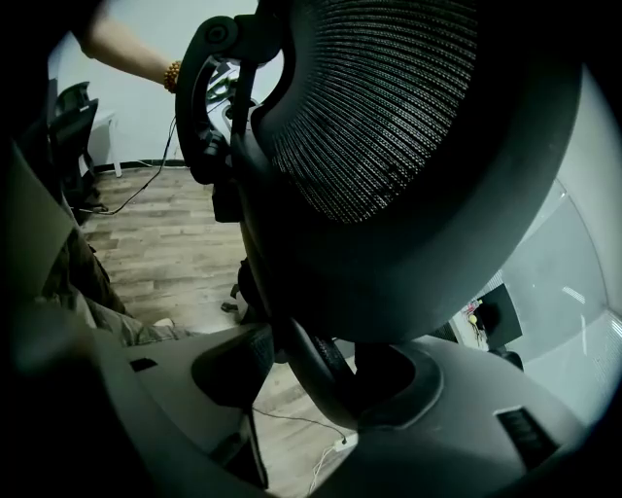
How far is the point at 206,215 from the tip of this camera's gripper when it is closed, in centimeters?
154.7

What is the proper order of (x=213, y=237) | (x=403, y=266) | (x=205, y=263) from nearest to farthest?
(x=403, y=266)
(x=205, y=263)
(x=213, y=237)

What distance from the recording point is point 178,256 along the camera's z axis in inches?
34.91

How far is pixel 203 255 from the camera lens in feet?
3.288

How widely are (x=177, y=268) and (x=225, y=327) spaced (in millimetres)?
557

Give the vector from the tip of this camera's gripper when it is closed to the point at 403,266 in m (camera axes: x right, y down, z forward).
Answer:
(0.047, -0.045, -0.048)

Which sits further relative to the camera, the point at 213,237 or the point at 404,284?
the point at 213,237

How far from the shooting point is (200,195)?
4.255 ft

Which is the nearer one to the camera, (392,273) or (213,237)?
(392,273)

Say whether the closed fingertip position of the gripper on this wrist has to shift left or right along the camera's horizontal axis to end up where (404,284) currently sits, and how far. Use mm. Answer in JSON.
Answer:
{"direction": "right", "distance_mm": 48}

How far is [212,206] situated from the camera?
130.0cm

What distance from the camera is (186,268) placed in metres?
0.874

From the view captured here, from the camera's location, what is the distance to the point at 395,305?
6.1 cm

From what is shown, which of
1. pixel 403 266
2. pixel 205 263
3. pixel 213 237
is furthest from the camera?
pixel 213 237

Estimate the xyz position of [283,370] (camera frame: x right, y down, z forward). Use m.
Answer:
(-0.200, 0.812, 0.814)

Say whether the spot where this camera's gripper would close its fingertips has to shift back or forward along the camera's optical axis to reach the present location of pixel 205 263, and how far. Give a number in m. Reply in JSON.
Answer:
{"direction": "forward", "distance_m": 0.870}

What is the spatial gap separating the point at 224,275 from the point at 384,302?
1189mm

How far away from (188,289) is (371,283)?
1.189 m

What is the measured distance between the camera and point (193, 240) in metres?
1.018

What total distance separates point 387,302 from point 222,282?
1.167 m

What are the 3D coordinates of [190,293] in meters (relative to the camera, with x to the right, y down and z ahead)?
(-0.837, 0.299, 0.805)

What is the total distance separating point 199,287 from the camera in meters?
0.862

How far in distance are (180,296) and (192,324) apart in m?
0.212

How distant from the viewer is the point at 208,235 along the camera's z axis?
43.70 inches

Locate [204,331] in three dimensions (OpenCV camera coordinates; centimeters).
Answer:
(-68.2, 51.4, 72.7)

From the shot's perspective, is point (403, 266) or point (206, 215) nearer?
point (403, 266)

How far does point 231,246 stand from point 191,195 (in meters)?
0.815
